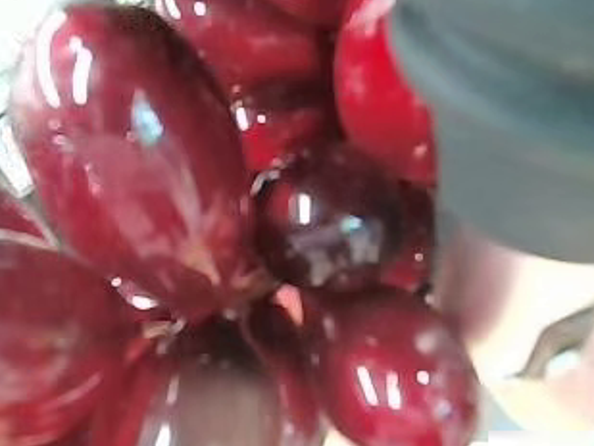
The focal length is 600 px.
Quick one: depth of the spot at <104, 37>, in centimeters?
About 6.7 centimeters from the camera.
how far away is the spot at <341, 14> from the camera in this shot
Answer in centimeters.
The spot at <341, 14> sits about 8.3 centimeters away.
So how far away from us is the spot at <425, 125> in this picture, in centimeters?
Close to 7.2 centimeters.
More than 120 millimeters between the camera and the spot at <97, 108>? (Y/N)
N
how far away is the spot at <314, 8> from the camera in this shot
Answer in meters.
About 0.084 meters from the camera.
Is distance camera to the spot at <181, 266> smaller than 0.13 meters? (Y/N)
Y
